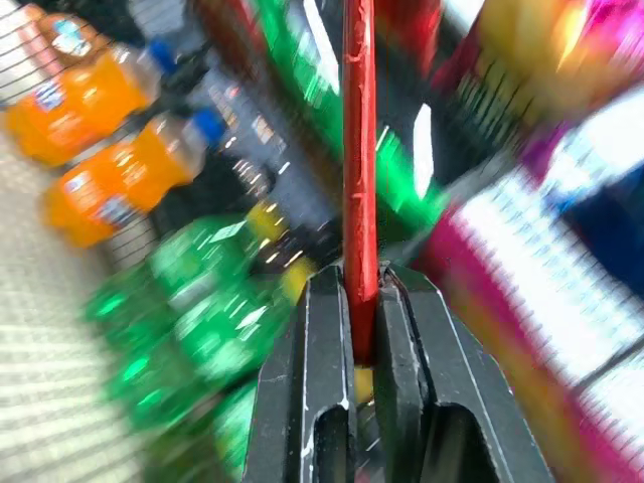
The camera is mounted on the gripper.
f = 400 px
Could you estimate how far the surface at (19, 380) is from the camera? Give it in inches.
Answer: The camera is 8.3 in from the surface at (19, 380).
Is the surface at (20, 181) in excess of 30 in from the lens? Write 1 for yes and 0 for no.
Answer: 0
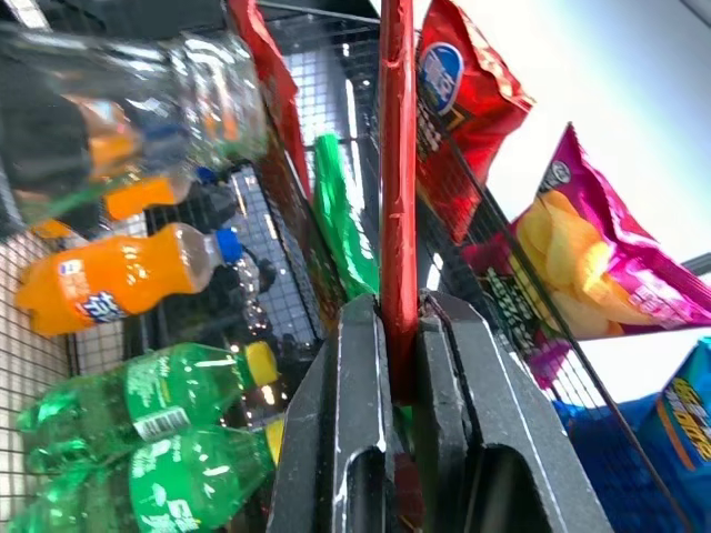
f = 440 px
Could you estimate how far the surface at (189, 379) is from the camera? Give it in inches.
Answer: The camera is 11.4 in from the surface at (189, 379).
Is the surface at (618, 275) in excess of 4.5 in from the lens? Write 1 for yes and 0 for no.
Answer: 1
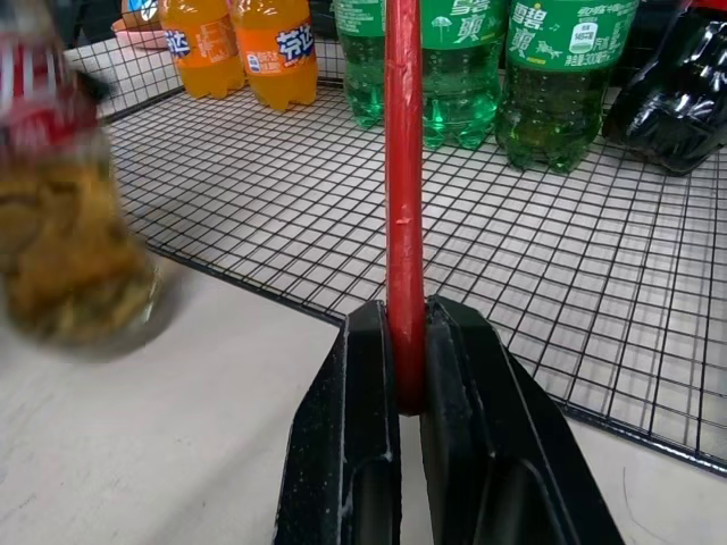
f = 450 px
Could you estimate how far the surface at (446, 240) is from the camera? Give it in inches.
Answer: The camera is 9.2 in from the surface at (446, 240).
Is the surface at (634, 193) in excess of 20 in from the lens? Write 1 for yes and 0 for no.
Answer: 0
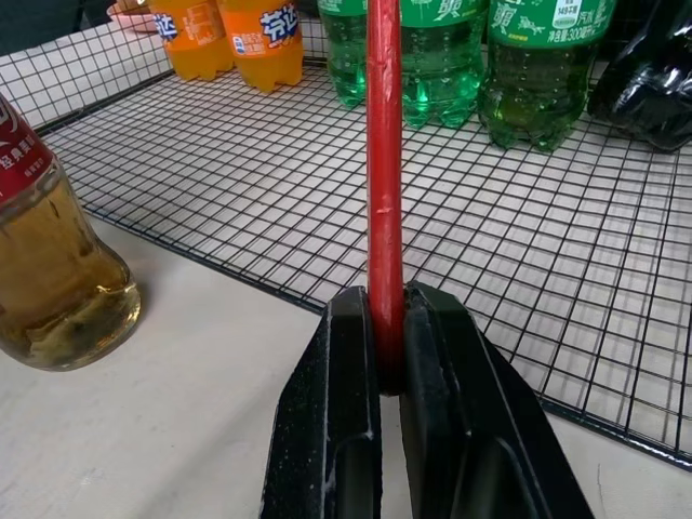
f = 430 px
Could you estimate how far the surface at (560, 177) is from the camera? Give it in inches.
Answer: The camera is 9.4 in from the surface at (560, 177).
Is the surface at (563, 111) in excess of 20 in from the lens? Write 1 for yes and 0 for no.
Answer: 0
